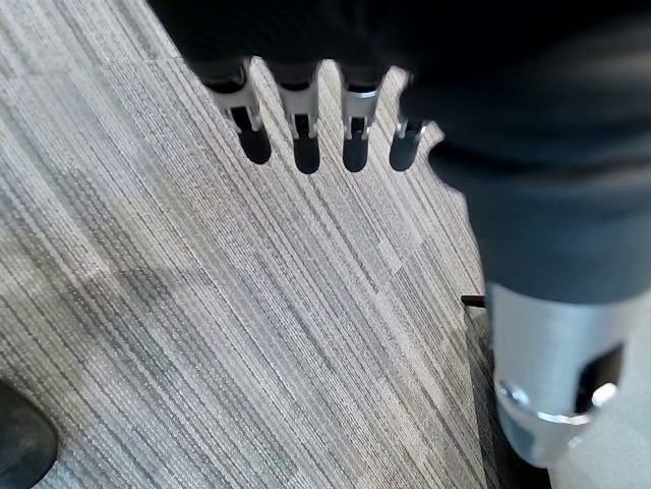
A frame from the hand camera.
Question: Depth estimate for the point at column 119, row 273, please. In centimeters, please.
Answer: The distance between the lens and the point at column 119, row 273 is 31.6 centimeters.

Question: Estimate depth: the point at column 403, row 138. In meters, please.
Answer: The point at column 403, row 138 appears at a camera distance of 0.148 meters.

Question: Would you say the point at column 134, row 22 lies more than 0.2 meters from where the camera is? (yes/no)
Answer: Yes

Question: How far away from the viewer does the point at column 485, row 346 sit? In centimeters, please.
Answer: The point at column 485, row 346 appears at a camera distance of 76.2 centimeters.

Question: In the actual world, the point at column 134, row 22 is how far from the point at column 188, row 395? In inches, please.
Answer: As the crow flies, the point at column 134, row 22 to the point at column 188, row 395 is 16.9 inches.

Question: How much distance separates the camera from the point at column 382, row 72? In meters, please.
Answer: From the lens, the point at column 382, row 72 is about 0.115 meters away.

